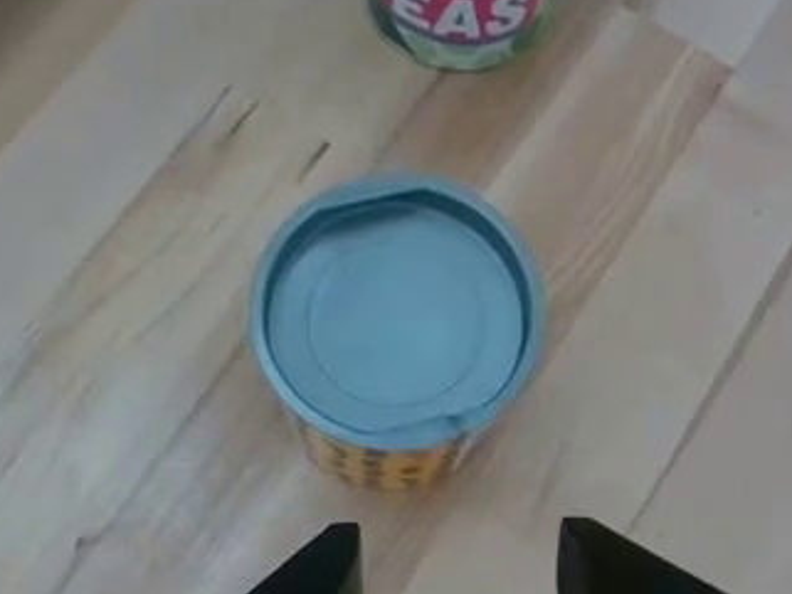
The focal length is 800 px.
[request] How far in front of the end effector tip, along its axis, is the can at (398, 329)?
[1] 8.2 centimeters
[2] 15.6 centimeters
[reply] 1
